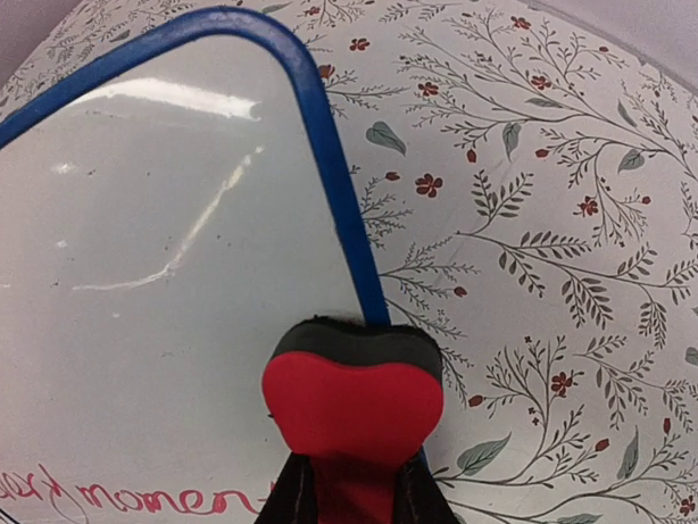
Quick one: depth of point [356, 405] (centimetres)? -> 7.5 cm
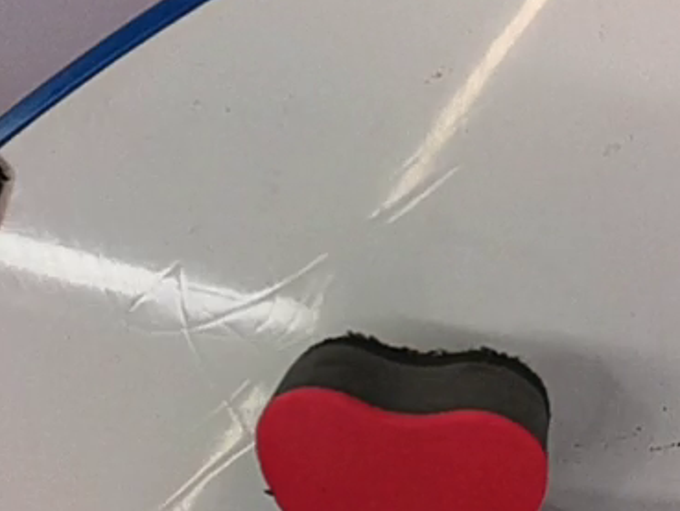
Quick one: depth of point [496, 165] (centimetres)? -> 11.3 cm
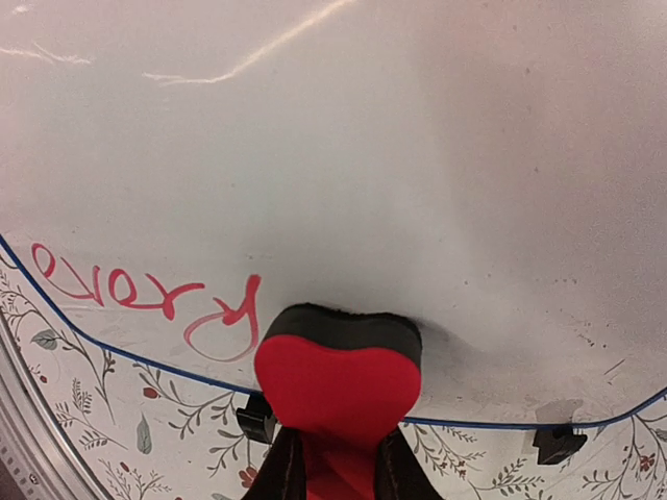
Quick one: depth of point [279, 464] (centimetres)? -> 7.1 cm
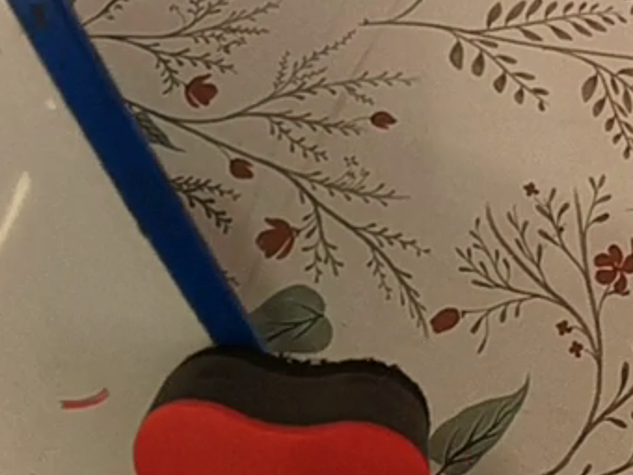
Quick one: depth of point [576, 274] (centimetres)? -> 16.6 cm
